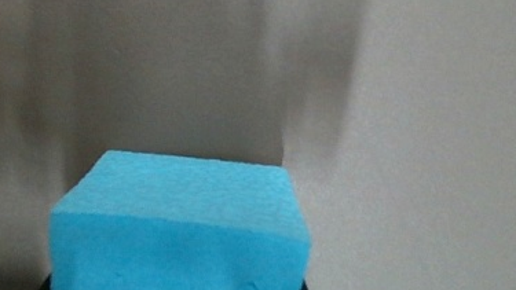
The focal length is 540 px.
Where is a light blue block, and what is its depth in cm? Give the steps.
Location: (180, 253)
Edges: (53, 281), (301, 284)
Apparent size = √((301 - 53)² + (284 - 281)²) = 248 px
Actual size ≈ 5.6 cm
Distance from the camera = focal length · actual size / apparent size = 540 · 5.6 / 248 = 12.2 cm
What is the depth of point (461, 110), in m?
0.174
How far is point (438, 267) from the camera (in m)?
0.189
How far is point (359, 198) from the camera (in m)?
0.181
